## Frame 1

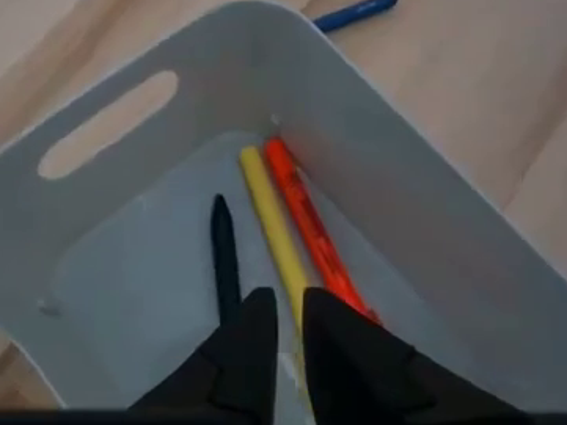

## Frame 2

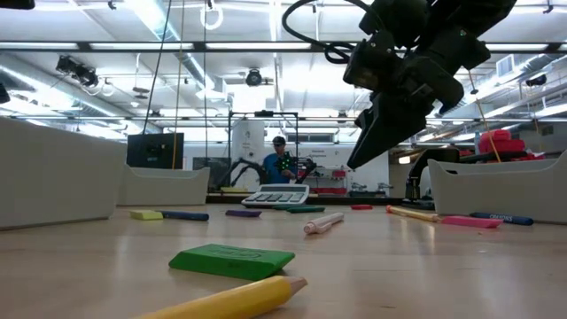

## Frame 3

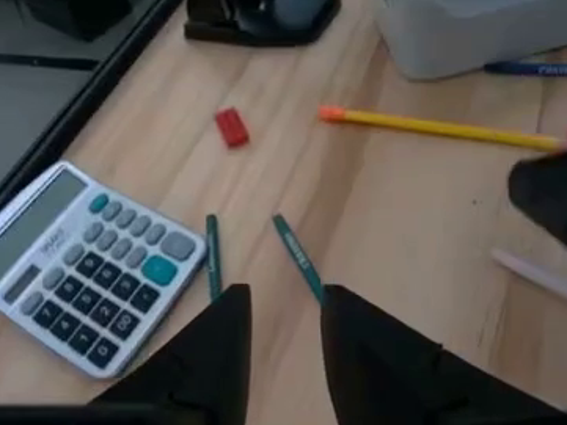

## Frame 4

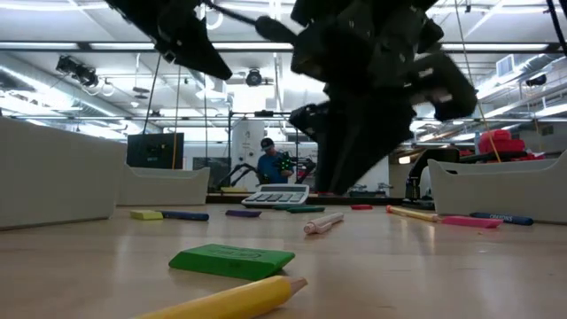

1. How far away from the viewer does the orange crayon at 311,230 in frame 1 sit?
Approximately 8.8 inches
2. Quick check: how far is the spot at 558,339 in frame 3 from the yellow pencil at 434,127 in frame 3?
Approximately 6.9 inches
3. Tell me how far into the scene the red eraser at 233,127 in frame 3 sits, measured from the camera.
Approximately 17.0 inches
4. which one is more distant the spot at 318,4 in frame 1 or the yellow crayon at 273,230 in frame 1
The spot at 318,4 in frame 1
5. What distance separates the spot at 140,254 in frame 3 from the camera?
Approximately 13.8 inches
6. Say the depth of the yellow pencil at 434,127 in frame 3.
Approximately 15.4 inches
